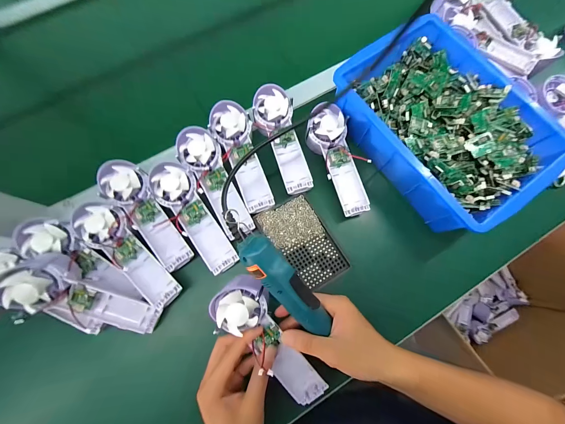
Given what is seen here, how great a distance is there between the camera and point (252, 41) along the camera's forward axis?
0.831 meters

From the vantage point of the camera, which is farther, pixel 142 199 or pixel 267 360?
pixel 142 199

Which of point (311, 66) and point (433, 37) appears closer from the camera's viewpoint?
point (433, 37)

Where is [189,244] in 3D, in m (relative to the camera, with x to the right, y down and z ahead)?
(-0.131, 0.046, 0.345)

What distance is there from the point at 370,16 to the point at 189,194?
947 mm

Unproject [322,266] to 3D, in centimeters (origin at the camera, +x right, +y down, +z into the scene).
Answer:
(5.8, 7.9, 35.6)

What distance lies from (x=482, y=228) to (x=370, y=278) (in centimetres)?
17.8

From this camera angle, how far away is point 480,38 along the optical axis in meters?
0.427

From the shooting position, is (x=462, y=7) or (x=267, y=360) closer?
(x=267, y=360)

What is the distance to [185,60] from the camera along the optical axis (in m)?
0.681

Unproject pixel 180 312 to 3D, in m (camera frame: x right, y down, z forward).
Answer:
(-0.226, 0.222, 0.540)

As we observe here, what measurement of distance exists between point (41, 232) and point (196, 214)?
189 mm

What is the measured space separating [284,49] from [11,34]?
0.737 metres

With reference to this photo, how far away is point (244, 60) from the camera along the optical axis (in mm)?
836

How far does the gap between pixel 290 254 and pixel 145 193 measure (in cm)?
23.1

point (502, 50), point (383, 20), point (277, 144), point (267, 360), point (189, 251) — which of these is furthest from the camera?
point (383, 20)

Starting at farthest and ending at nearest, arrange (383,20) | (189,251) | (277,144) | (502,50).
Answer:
1. (383,20)
2. (502,50)
3. (277,144)
4. (189,251)

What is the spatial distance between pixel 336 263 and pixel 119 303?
0.300 metres

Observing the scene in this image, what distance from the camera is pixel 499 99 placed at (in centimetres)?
35.3

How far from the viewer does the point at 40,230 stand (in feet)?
1.030

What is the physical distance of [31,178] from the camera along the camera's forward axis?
57.6cm

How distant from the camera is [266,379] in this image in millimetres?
275

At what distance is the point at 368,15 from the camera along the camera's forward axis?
0.864 metres
